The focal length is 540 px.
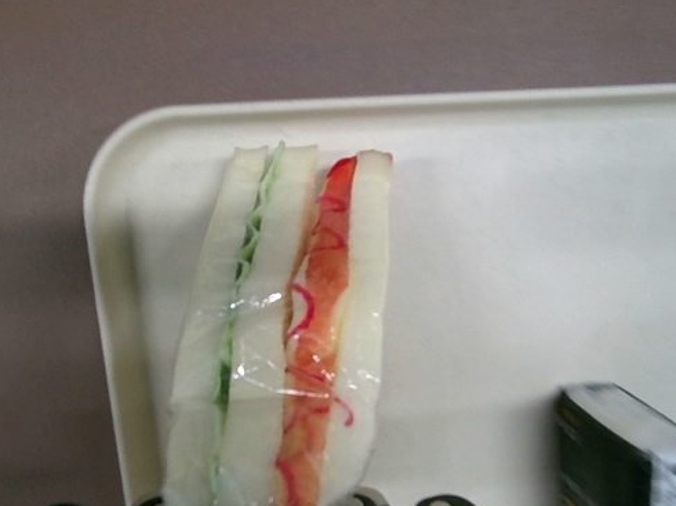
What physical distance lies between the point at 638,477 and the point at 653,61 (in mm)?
146

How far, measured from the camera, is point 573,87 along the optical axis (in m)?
0.198

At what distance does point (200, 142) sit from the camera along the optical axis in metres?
0.192

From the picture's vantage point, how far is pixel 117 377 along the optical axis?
198 millimetres

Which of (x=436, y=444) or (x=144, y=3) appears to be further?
(x=436, y=444)

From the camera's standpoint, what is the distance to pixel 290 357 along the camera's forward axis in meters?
0.114

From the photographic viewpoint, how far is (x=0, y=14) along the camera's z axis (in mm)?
185

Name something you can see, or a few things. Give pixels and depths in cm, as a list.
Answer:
- tray (512, 226): 20.0 cm
- sandwich (277, 406): 10.8 cm

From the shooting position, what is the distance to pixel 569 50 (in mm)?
197

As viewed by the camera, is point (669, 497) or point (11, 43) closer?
point (669, 497)

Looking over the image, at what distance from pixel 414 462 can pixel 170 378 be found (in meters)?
0.101

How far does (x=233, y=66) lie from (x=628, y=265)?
0.164m

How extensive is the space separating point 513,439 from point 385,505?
10.6cm

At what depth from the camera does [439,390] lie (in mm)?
205

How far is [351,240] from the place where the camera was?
0.137 metres

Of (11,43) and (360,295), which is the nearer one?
(360,295)

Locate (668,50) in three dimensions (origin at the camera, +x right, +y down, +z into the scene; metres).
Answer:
(0.120, -0.073, 0.199)

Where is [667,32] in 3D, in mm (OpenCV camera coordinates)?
(119, -79, 198)
